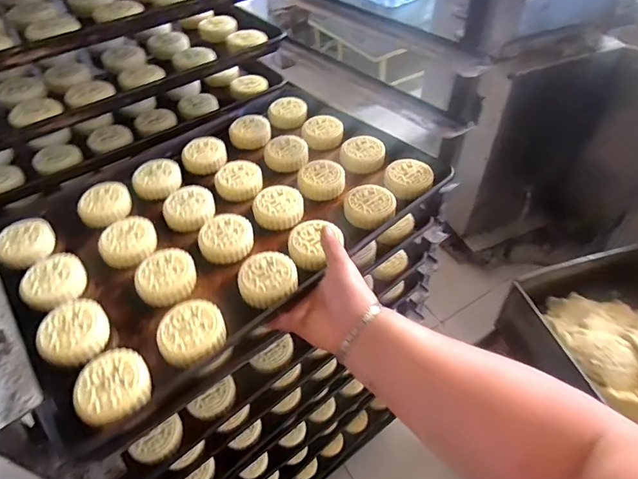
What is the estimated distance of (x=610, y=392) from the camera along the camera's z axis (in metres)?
0.955

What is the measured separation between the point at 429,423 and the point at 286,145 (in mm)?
477

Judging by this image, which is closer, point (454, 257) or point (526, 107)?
point (526, 107)

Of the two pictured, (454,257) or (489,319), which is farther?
(454,257)

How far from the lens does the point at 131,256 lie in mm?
553

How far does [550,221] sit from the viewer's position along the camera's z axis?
1949 mm

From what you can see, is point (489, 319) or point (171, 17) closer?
point (171, 17)

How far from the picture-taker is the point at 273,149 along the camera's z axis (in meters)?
0.695

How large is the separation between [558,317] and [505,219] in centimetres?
73.4

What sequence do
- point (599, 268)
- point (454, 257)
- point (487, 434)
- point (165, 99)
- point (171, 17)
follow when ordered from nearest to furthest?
1. point (487, 434)
2. point (171, 17)
3. point (165, 99)
4. point (599, 268)
5. point (454, 257)

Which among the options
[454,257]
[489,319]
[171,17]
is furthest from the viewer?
[454,257]

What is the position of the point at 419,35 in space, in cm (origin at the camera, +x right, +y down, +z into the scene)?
(54.7, -111.3, 232.9)

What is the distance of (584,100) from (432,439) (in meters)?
1.655

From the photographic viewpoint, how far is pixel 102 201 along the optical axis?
0.620m

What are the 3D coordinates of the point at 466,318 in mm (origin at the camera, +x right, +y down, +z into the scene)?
(575, 309, 1690)

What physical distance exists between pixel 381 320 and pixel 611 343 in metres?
0.860

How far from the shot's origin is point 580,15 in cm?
127.3

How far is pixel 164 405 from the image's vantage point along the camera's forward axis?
512mm

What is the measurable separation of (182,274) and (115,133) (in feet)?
1.235

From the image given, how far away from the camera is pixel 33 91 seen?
0.692m

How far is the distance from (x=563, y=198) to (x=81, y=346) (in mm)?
1946

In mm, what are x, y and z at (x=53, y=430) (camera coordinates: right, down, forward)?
(-247, 178, 394)

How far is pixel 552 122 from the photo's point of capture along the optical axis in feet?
5.707
